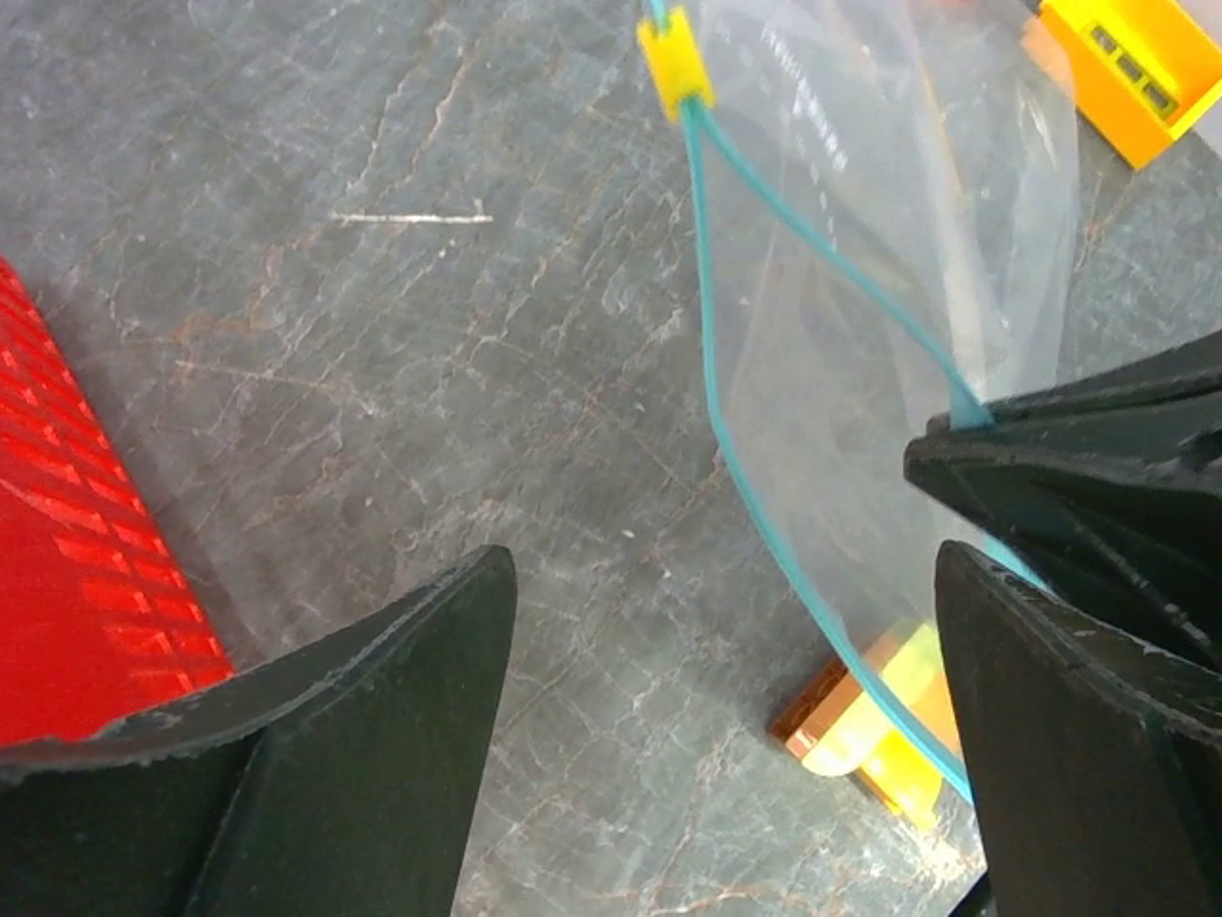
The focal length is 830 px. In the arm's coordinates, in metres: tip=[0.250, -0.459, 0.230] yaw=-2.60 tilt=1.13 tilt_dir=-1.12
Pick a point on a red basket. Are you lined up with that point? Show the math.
Red basket: at (63, 639)
Where the gripper would land, going straight down: (632, 620)
Error right in the picture ≈ -0.146 m
Error up in the picture ≈ -0.011 m
Picture right, in the arm's axes = (cos(yaw), sin(yaw)) = (cos(-2.60), sin(-2.60)) = (-0.857, -0.516)
Picture up, in the arm's axes = (-sin(yaw), cos(yaw)) = (0.516, -0.857)
Move = error right × picture right + error up × picture up = -0.146 × (-0.857, -0.516) + (-0.011) × (0.516, -0.857) = (0.119, 0.085) m
Goal = tip + move = (0.250, -0.459) + (0.119, 0.085) = (0.369, -0.374) m
Distance to move = √(0.119² + 0.085²) = 0.146 m
Lined up (within 0.02 m)? 0.146 ≥ 0.02, so no
